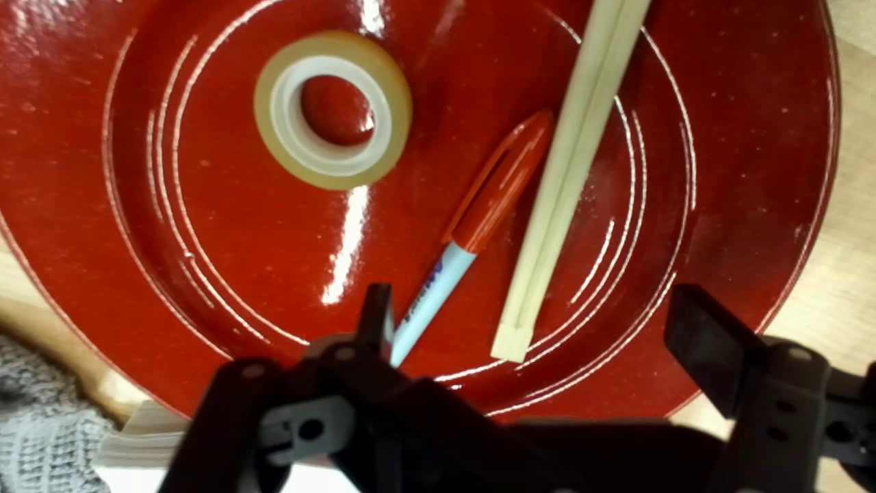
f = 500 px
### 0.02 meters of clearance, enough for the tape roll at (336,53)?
No.

